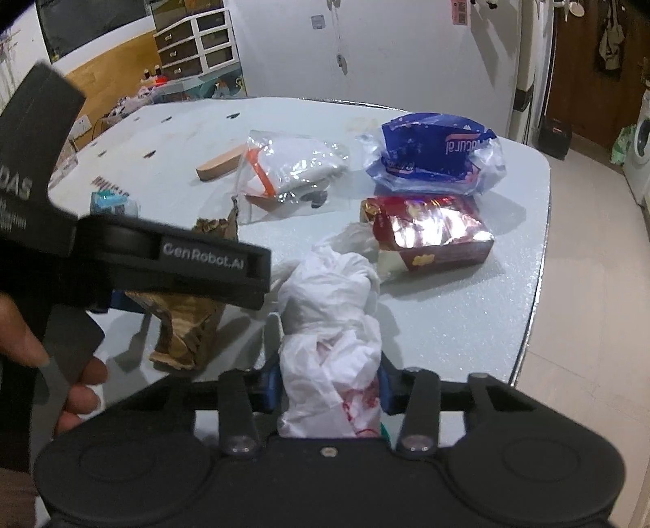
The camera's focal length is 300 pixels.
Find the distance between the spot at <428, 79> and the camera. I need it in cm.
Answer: Close to 74.1 cm.
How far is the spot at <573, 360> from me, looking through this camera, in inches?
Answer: About 31.9 in from the camera.
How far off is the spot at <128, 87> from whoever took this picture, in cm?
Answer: Close to 105.8 cm.
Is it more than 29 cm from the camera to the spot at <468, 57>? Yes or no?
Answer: yes
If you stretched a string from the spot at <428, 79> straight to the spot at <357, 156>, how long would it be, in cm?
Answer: Straight line: 69.2 cm.
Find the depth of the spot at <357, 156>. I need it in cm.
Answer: It's about 31.9 cm away.
